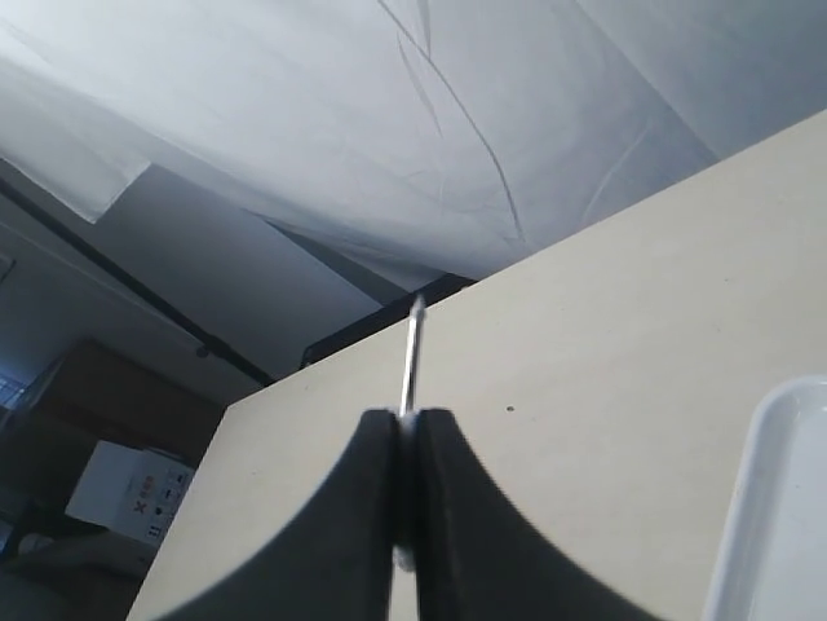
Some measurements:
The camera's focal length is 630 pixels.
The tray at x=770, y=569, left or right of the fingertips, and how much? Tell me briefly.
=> Close to 0.180 metres to the right.
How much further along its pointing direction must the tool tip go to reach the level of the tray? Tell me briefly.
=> 0.145 metres in the pointing direction.
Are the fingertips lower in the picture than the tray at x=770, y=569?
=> No.
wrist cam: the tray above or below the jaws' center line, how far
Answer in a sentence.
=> Move 0.171 metres down.
